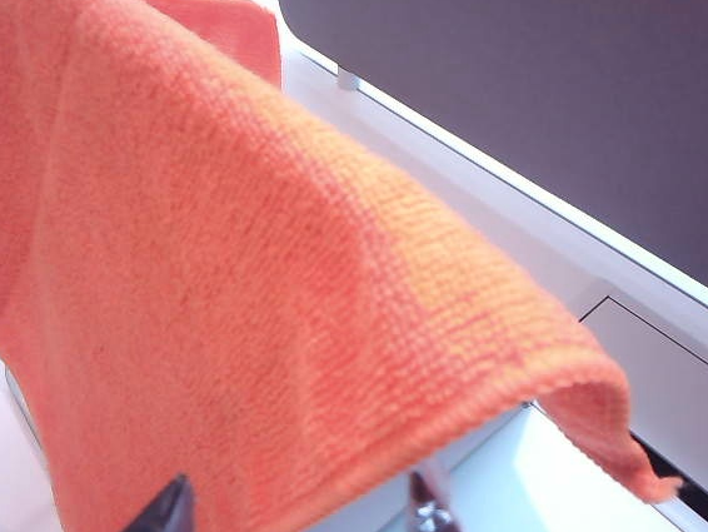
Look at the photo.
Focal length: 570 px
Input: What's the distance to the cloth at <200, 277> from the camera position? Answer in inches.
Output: Roughly 5.6 in.
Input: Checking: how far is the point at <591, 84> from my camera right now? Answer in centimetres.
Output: 35.7 cm from the camera.
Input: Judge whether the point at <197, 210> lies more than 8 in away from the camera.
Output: No.
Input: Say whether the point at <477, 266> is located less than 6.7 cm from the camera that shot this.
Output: No.
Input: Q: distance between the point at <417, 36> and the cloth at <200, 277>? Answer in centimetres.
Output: 36.8 cm or so.
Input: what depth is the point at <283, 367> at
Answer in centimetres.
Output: That's 12.5 cm.
